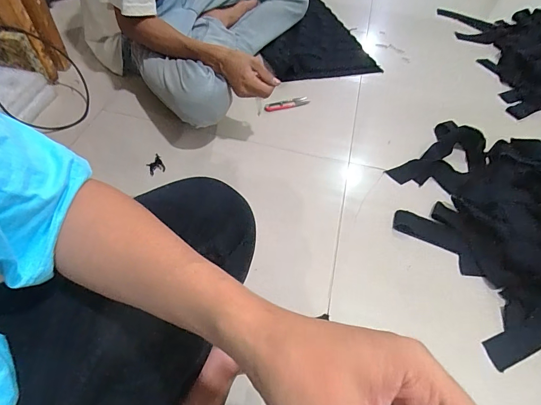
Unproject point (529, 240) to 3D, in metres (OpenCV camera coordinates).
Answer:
(0.453, 0.067, 0.614)

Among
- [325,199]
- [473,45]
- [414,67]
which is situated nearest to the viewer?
[325,199]

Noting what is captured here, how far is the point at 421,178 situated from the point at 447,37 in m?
0.685

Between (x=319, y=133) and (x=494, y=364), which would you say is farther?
(x=319, y=133)

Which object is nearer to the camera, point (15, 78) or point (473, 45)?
point (15, 78)

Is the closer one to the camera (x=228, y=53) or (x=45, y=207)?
(x=45, y=207)

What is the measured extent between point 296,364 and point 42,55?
908 millimetres

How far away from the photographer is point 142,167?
0.735 metres

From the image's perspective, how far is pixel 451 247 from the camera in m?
0.649

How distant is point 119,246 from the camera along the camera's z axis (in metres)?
0.274

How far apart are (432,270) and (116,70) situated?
33.23 inches

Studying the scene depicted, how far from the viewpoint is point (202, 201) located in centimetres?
44.2

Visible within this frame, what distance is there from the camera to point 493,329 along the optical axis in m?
0.567

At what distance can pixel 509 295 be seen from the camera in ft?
1.955

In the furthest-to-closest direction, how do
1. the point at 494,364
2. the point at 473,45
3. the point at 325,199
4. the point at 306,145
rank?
the point at 473,45
the point at 306,145
the point at 325,199
the point at 494,364

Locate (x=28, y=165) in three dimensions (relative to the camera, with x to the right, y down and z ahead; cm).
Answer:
(-19.3, -2.9, 27.4)

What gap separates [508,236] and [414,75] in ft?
1.865

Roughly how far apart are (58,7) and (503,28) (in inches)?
56.05

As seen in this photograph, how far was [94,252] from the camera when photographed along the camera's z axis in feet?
0.931

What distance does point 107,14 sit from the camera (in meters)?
0.731

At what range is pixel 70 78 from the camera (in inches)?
32.69

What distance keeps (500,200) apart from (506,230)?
79 mm

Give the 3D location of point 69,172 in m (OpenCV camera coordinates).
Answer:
(-0.180, -0.027, 0.309)
